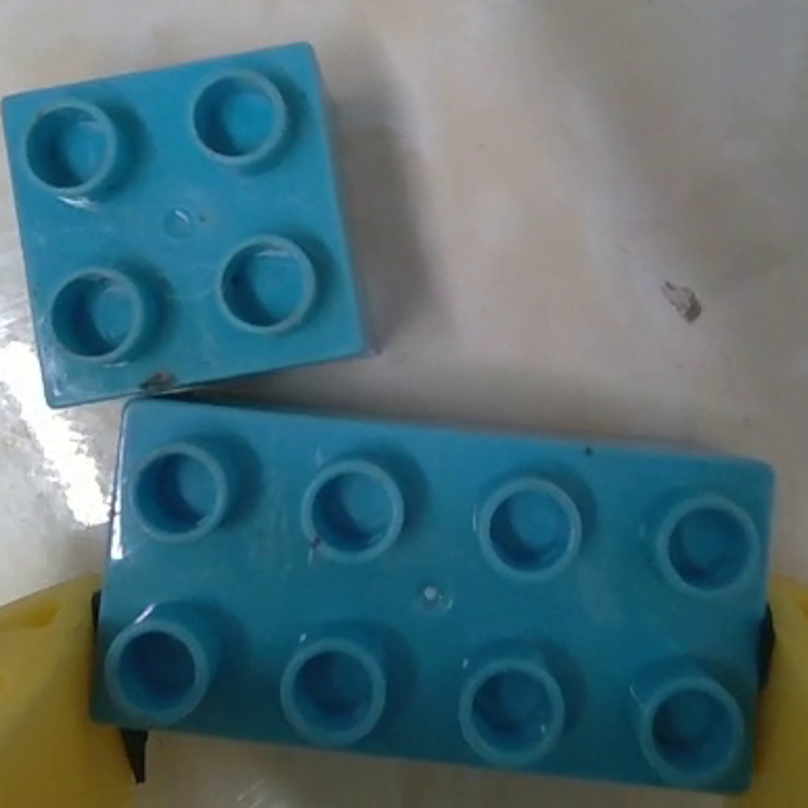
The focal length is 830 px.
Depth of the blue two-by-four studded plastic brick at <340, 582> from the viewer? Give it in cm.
approximately 7.6 cm
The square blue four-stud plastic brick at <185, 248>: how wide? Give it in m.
approximately 0.031 m
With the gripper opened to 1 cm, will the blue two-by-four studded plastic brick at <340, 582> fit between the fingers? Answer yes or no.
no
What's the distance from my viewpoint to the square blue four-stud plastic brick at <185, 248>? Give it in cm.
approximately 8.0 cm
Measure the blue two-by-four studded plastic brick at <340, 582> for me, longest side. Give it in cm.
approximately 6.1 cm
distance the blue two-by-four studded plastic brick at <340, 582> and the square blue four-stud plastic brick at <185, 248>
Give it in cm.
approximately 3.5 cm
